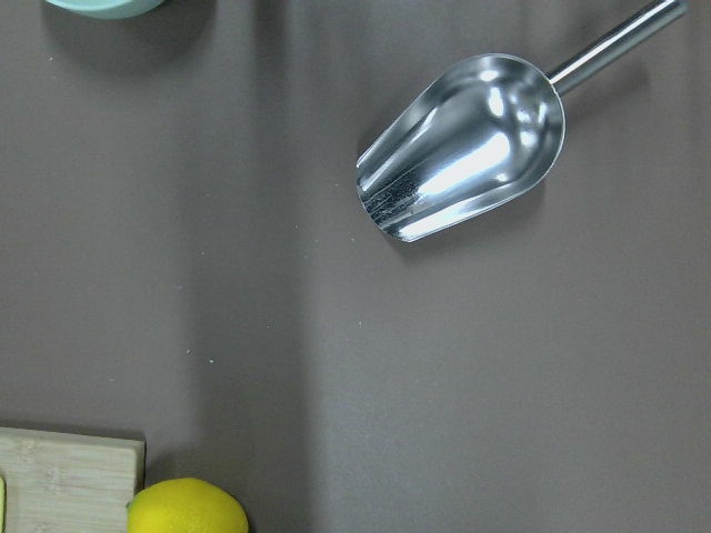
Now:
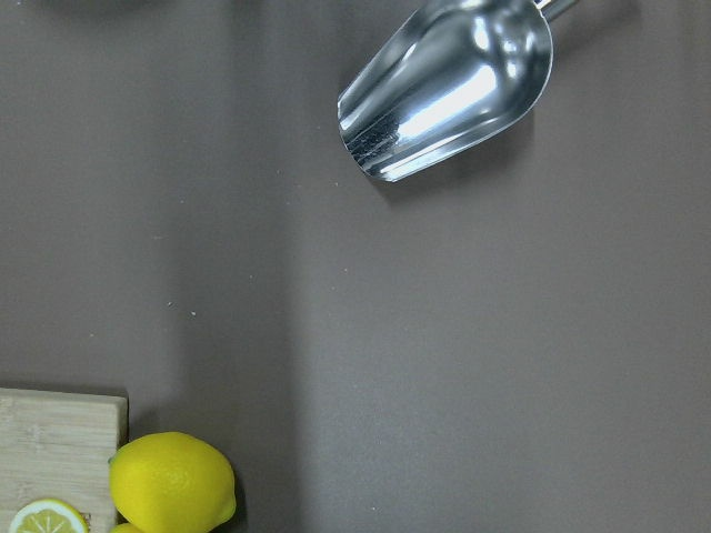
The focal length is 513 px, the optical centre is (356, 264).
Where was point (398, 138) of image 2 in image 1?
[415, 198]
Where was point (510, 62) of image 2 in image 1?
[524, 130]
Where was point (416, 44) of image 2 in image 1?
[435, 110]
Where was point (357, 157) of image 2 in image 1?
[374, 215]
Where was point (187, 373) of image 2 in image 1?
[203, 419]
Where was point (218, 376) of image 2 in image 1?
[233, 423]
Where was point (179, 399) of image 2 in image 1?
[195, 444]
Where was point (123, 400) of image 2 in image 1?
[141, 444]
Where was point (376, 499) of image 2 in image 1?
out of view
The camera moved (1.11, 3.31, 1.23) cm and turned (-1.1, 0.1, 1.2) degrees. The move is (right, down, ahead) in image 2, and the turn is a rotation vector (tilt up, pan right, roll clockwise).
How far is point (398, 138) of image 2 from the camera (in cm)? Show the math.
Same point in image 1: (415, 198)
Lens distortion: small
With the camera's turn undone = (415, 198) rotated by (1.1, -0.1, -1.2) degrees = (413, 187)
Shift in y = 187 − 138 = 49 px
Pixels from centre = 187 − 264 = -77 px
Depth = (focal length × move down − pixels from centre × move ahead) / shift = (513 × 3.31 − (-77) × 1.23) / 49 = (1698.03 − (-94.71)) / 49 = 1792.74 / 49 = 36.6 cm
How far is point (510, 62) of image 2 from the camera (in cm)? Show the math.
Same point in image 1: (524, 130)
Lens distortion: small
With the camera's turn undone = (524, 130) rotated by (1.1, -0.1, -1.2) degrees = (521, 116)
Shift in y = 116 − 62 = 54 px
Pixels from centre = 116 − 264 = -148 px
Depth = (focal length × move down − pixels from centre × move ahead) / shift = (513 × 3.31 − (-148) × 1.23) / 54 = (1698.03 − (-182.04)) / 54 = 1880.07 / 54 = 34.8 cm
